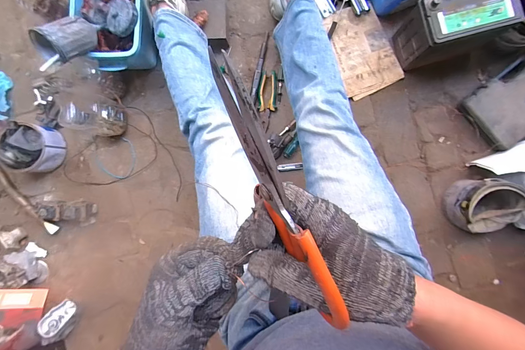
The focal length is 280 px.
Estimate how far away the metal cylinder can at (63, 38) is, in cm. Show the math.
Endpoints: (36, 47), (99, 27)
True span ≈ 17.1 cm
Apparent span = √((99 − 36)² + (47 − 27)²) = 66 px
Distance from the camera = focal length × true span ÷ apparent span = 280 × 17.1 ÷ 66 = 72.5 cm
